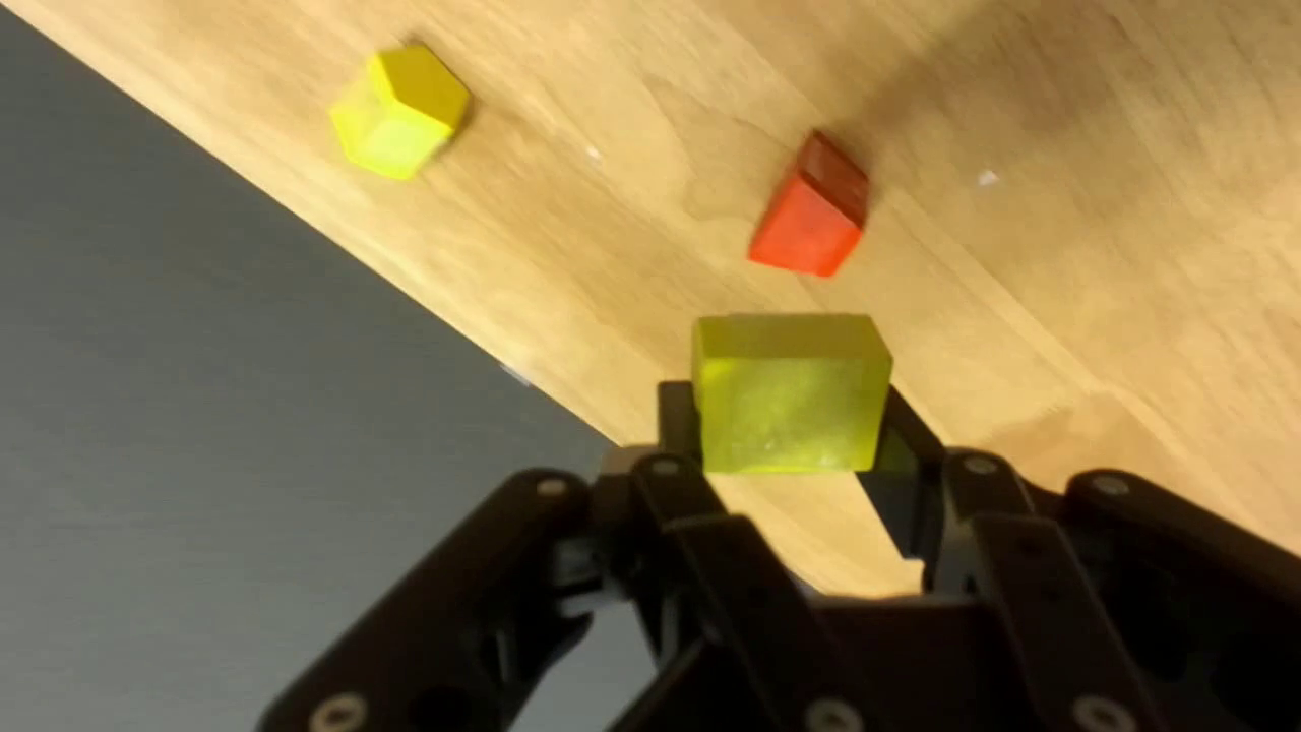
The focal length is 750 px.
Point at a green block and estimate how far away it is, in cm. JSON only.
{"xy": [788, 369], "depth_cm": 14.7}
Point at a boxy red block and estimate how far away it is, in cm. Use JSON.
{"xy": [810, 227], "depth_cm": 26.8}
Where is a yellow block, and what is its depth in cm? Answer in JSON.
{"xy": [399, 110], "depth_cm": 28.5}
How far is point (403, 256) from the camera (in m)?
0.388
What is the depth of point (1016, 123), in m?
0.263
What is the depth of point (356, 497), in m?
0.622
